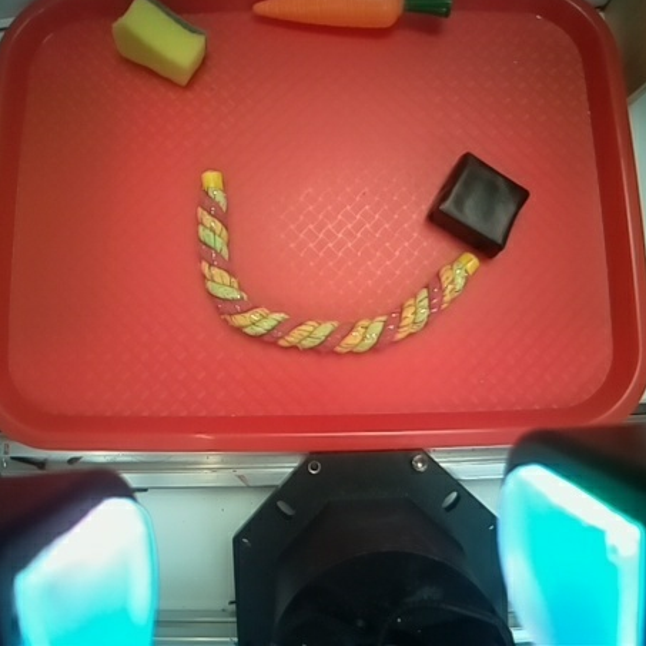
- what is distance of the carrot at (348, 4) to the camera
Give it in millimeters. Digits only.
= 282
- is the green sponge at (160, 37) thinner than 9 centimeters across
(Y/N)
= Y
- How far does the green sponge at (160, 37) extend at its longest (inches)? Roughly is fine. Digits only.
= 2
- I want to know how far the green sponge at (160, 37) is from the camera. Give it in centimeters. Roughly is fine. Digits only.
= 27
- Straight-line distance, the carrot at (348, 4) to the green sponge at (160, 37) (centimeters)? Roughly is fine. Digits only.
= 12
